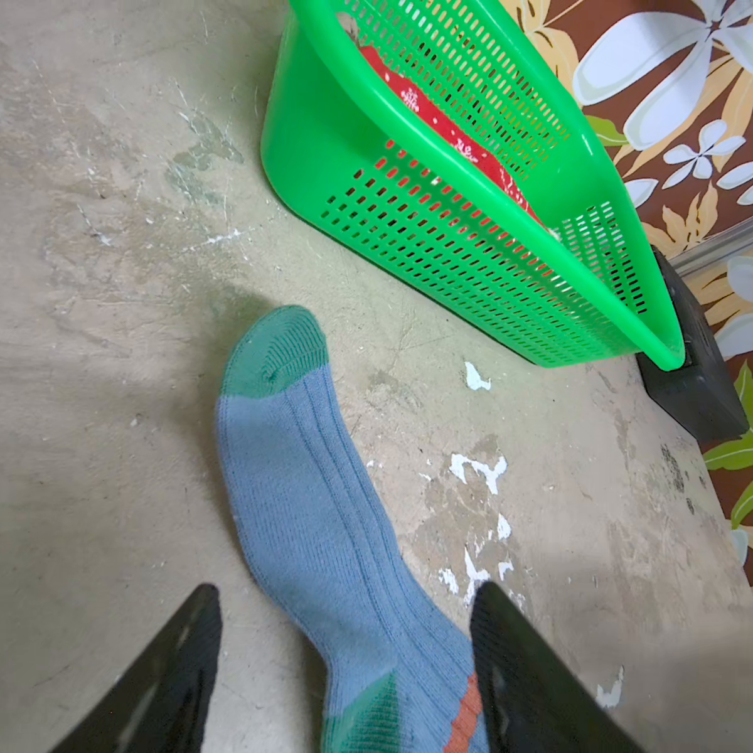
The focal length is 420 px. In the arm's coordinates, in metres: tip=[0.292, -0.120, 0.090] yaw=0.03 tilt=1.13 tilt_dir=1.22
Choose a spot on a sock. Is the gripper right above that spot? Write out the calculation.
Sock: at (314, 526)
Spot straight below the gripper: (216, 619)
Error right in the image ~ 0.030 m
Error up in the image ~ 0.031 m
Image right, in the arm's axes = (cos(yaw), sin(yaw)) = (cos(0.03), sin(0.03)) = (1.000, 0.030)
Image up, in the arm's axes = (-sin(yaw), cos(yaw)) = (-0.030, 1.000)
Move = error right * image right + error up * image up = 0.030 * (1.000, 0.030) + 0.031 * (-0.030, 1.000) = (0.029, 0.032) m
Target = tip + move = (0.292, -0.120) + (0.029, 0.032) = (0.321, -0.088) m
Distance to move = sqrt(0.029**2 + 0.032**2) = 0.043 m
Lined up (within 0.02 m)? 0.043 >= 0.02, so no
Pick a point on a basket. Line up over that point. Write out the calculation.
Basket: at (489, 74)
Spot straight below the gripper: (216, 619)
Error right in the image ~ 0.153 m
Error up in the image ~ 0.398 m
Image right, in the arm's axes = (cos(yaw), sin(yaw)) = (cos(0.03), sin(0.03)) = (1.000, 0.030)
Image up, in the arm's axes = (-sin(yaw), cos(yaw)) = (-0.030, 1.000)
Move = error right * image right + error up * image up = 0.153 * (1.000, 0.030) + 0.398 * (-0.030, 1.000) = (0.141, 0.403) m
Target = tip + move = (0.292, -0.120) + (0.141, 0.403) = (0.433, 0.283) m
Distance to move = sqrt(0.141**2 + 0.403**2) = 0.427 m
Lined up already (within 0.02 m)? 0.427 >= 0.02, so no
